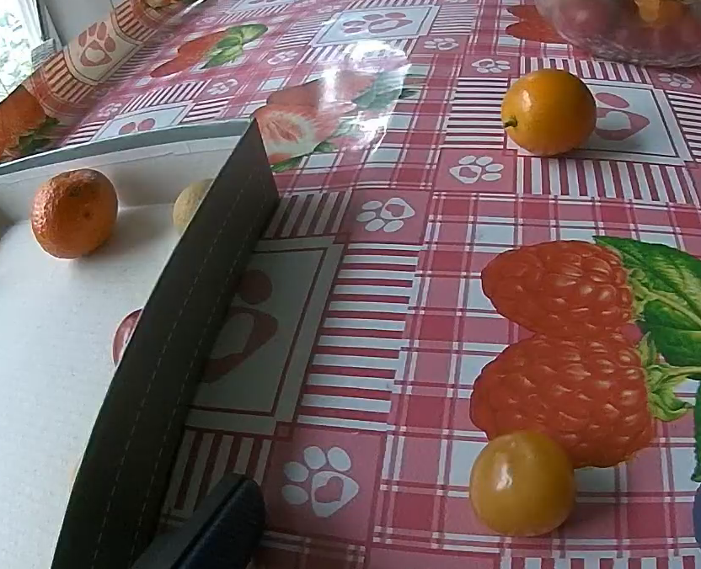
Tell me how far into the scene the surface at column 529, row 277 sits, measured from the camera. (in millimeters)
Close to 146 millimeters.
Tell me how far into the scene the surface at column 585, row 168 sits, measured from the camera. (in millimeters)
Close to 175 millimeters.
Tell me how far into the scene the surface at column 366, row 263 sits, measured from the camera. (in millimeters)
Close to 164 millimeters.
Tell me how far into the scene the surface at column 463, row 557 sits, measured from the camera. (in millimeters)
Close to 99 millimeters.
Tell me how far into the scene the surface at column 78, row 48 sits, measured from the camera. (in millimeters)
Close to 350 millimeters.
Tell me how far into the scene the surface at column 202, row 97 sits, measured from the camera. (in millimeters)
Close to 288 millimeters.
